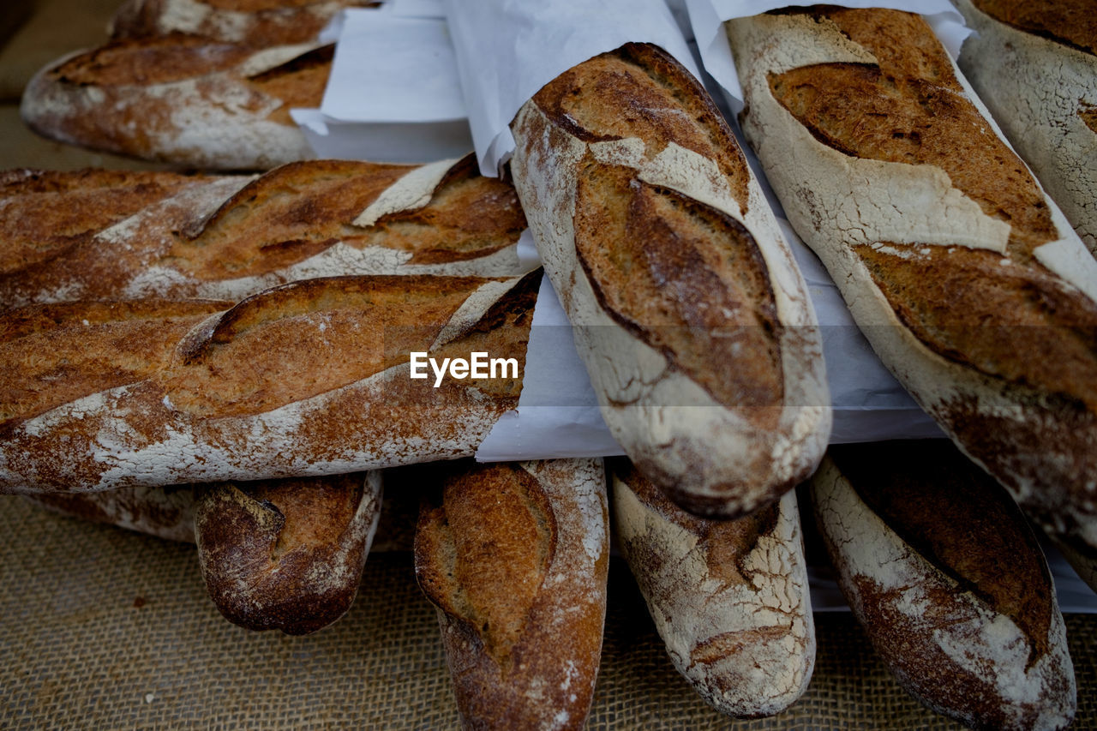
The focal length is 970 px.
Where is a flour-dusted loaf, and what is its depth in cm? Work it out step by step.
Pixel: (673, 281)
Opposite edges: (584, 63), (764, 501)
Apparent span = sqrt((764 - 584)^2 + (501 - 63)^2) = 474 px
True span ≈ 18.0 cm
Distance = focal length * true span / apparent span = 970 * 18.0 / 474 = 36.8 cm
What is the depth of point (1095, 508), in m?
0.32
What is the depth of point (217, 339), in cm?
41.6
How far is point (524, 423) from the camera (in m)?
0.41
